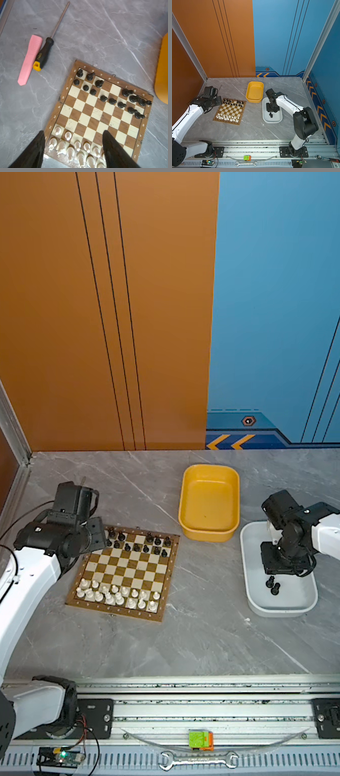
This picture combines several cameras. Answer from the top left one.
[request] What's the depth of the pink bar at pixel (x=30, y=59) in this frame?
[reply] 25 cm
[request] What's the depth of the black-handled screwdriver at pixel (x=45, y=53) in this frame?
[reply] 25 cm
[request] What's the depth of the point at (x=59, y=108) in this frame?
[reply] 24 cm
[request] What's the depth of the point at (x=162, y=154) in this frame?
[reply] 28 cm
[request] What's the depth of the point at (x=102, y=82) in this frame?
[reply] 24 cm
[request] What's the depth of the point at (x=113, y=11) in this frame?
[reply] 33 cm
